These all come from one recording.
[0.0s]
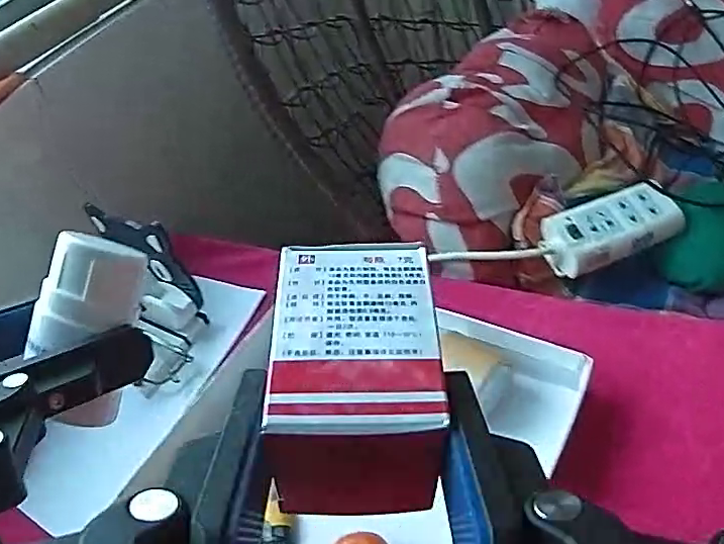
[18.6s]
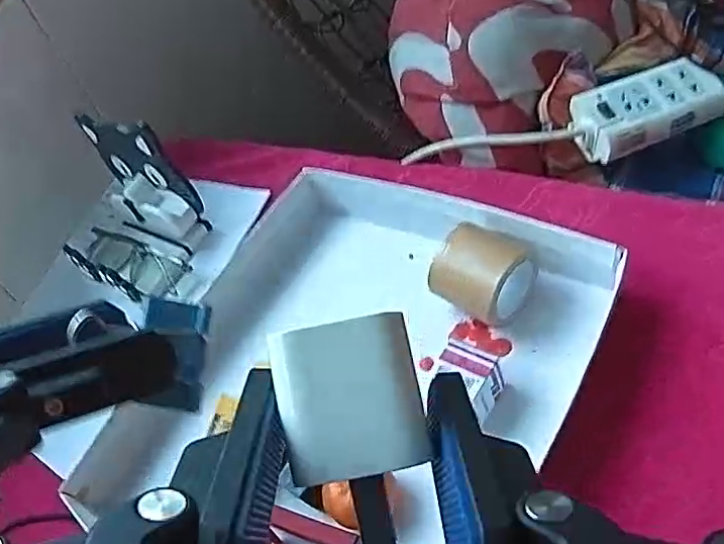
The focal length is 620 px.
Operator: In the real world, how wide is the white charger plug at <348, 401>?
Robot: ~2.4cm
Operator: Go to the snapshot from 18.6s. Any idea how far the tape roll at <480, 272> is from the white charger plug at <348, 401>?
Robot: ~26.0cm
